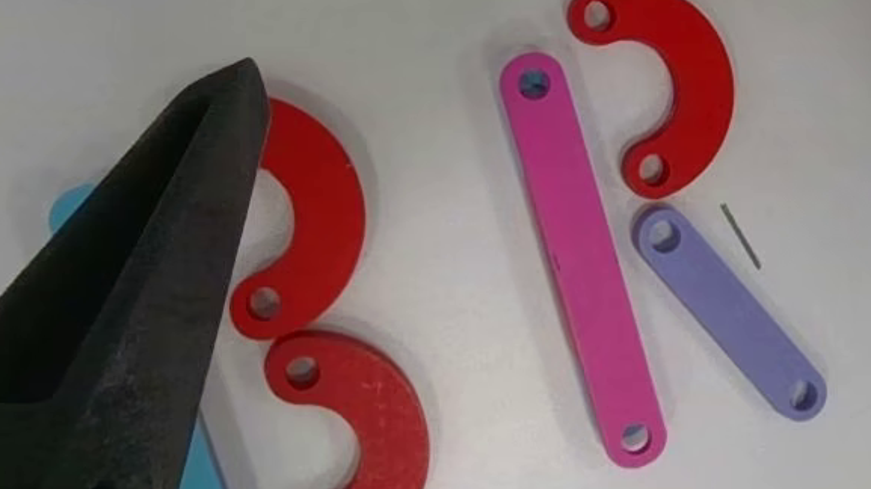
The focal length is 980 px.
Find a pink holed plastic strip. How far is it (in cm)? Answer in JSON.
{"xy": [541, 112], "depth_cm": 29.0}
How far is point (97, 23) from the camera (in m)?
0.272
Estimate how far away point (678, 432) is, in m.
0.312
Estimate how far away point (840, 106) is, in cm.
32.5
